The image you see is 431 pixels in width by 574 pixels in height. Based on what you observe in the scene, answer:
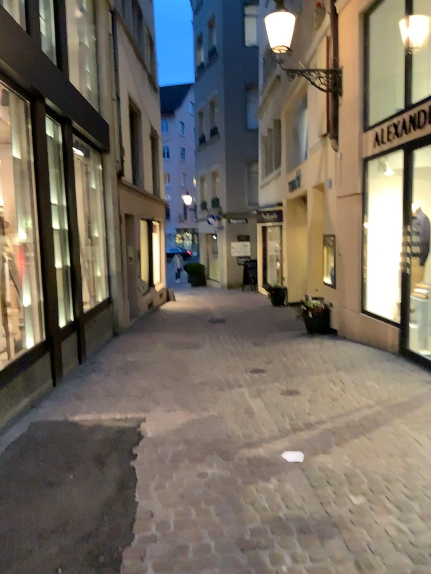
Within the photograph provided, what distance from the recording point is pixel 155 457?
126 inches

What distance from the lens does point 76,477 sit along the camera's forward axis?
2.92 meters

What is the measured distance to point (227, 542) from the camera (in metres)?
2.25

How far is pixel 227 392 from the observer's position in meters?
4.74

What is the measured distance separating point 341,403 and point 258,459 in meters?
1.37

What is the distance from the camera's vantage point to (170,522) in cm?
241

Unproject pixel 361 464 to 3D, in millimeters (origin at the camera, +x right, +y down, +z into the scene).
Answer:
(936, 1170, 3045)

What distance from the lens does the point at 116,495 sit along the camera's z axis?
2.70 metres

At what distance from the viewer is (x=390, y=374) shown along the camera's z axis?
16.2 feet

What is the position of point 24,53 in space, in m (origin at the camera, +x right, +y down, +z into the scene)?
(-1.62, -1.94, 4.07)

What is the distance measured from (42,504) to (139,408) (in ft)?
5.63

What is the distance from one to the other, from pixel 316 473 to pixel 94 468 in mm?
1395

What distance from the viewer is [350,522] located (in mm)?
2395

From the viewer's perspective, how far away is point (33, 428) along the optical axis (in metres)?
3.79

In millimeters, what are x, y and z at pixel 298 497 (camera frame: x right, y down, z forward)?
(463, 1198, 2635)
